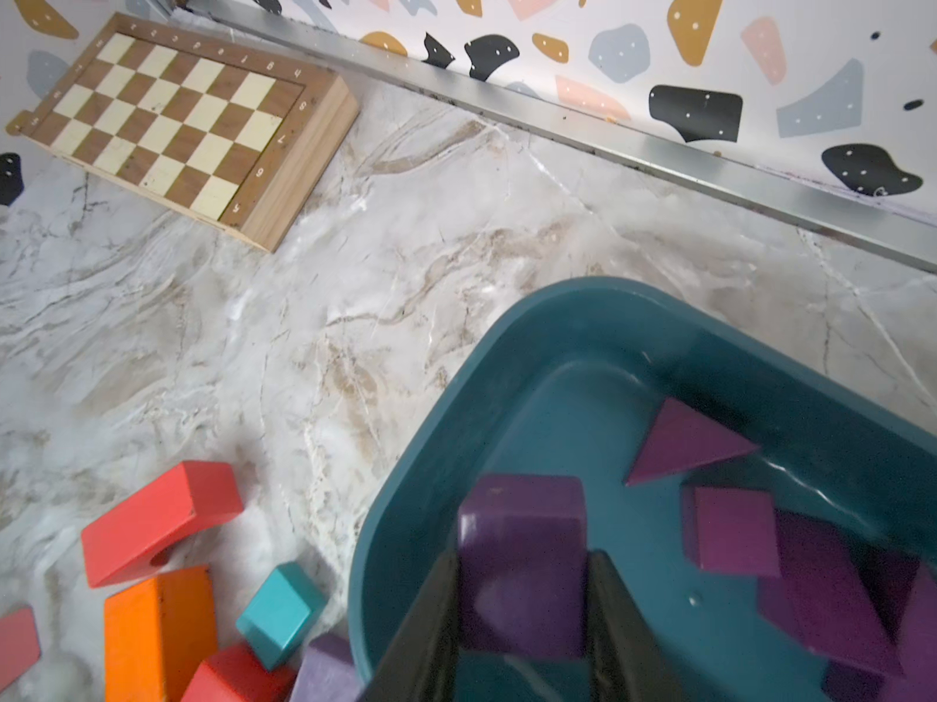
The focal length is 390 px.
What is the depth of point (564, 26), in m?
0.24
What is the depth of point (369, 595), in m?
0.14
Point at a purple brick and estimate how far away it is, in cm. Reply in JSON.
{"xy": [519, 546], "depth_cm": 9.0}
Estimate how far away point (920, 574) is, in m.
0.14
